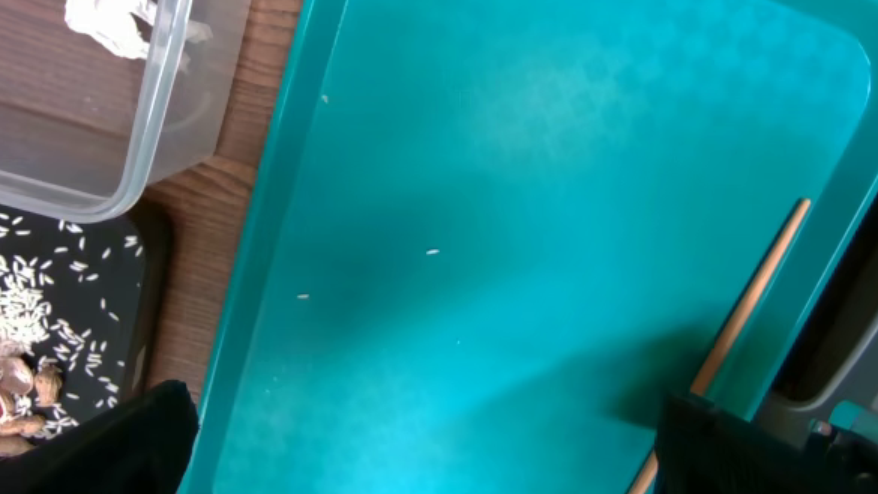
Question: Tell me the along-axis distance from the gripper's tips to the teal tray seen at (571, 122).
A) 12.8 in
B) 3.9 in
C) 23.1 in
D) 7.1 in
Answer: D)

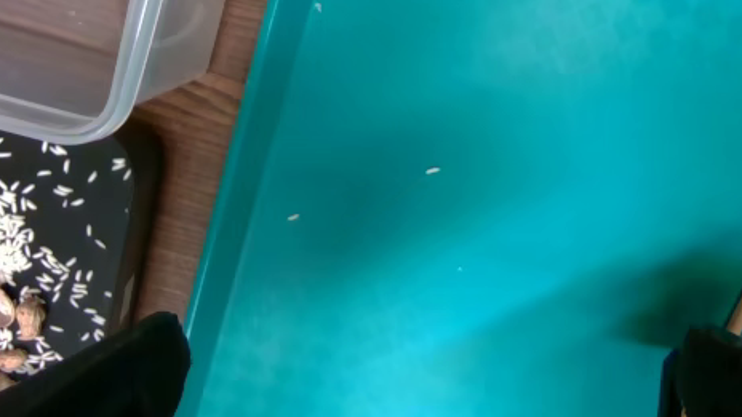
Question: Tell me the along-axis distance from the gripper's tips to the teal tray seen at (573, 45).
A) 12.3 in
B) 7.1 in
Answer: B)

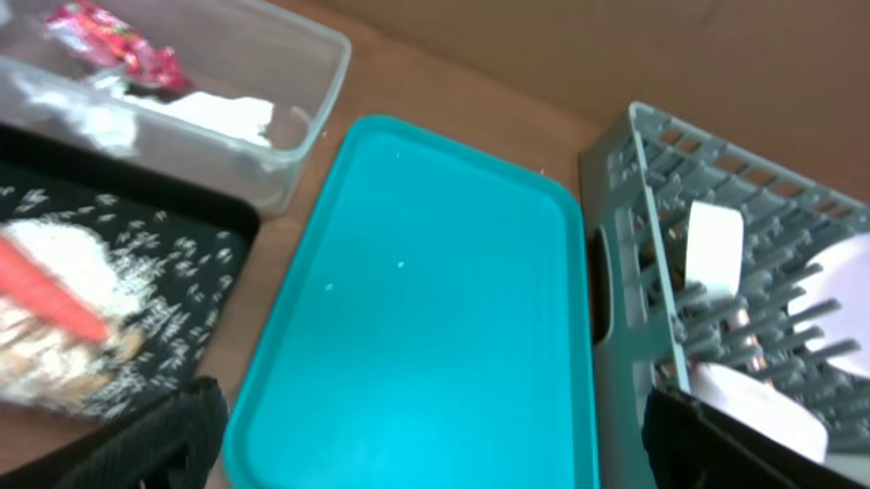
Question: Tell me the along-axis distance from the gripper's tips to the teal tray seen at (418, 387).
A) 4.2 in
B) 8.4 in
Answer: B)

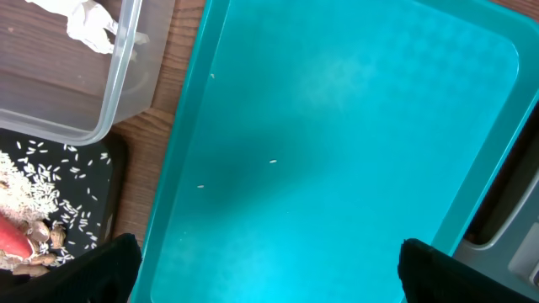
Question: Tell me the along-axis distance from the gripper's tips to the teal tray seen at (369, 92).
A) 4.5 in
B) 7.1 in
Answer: B)

